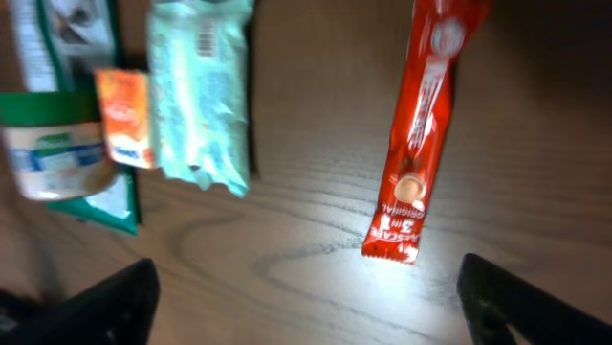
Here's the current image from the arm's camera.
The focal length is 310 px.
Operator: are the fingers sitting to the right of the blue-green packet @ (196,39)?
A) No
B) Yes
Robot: B)
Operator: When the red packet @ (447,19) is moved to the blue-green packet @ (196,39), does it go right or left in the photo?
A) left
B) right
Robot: A)
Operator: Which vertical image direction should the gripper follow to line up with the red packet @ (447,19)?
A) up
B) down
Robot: A)
